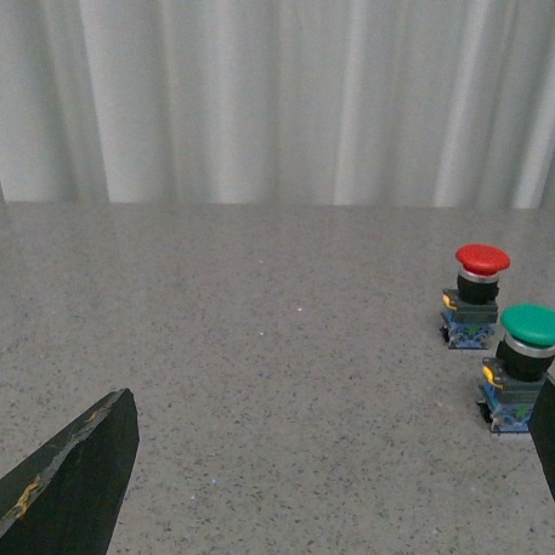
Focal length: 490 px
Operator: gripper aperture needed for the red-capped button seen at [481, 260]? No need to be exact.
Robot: approx. 4 cm
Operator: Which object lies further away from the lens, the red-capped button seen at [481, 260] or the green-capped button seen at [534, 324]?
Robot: the red-capped button
